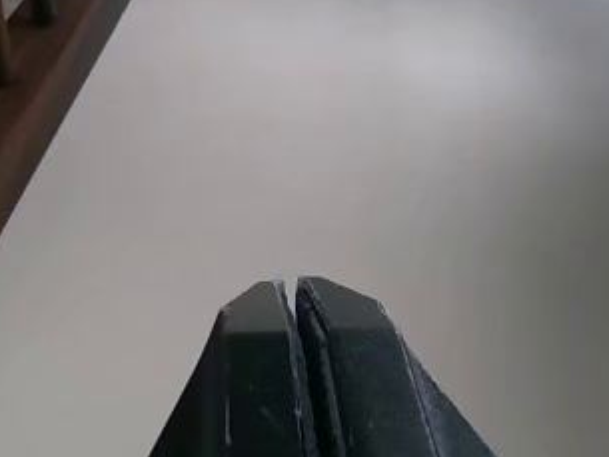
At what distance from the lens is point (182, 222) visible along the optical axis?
0.207 m

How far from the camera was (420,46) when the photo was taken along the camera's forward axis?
0.967 feet

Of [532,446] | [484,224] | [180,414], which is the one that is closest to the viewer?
[180,414]

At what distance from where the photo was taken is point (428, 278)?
200 millimetres

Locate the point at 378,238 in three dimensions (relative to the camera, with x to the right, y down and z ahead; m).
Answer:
(0.019, 0.003, 0.210)

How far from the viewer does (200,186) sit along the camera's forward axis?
21.9 centimetres

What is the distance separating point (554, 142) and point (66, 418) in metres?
0.171

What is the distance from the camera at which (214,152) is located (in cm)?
23.2

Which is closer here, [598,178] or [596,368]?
[596,368]

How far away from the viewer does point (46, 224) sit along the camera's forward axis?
0.201 m

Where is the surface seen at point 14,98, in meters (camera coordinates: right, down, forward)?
(-0.081, -0.037, 0.215)

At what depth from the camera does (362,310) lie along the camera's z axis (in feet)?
0.280

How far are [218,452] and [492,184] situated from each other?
181 millimetres

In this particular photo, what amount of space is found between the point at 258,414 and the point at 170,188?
15.4 centimetres

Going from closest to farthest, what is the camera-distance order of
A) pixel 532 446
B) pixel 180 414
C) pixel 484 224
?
pixel 180 414, pixel 532 446, pixel 484 224

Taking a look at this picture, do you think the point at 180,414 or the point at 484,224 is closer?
the point at 180,414

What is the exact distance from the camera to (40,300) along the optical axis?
18.0 cm

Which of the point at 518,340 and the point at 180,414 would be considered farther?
the point at 518,340

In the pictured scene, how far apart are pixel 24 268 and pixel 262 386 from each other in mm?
132

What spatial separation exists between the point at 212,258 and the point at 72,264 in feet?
0.114

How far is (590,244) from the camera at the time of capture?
0.217 m

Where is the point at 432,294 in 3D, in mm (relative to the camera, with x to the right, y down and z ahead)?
(31, 16, 196)

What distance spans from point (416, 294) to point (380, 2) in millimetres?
164
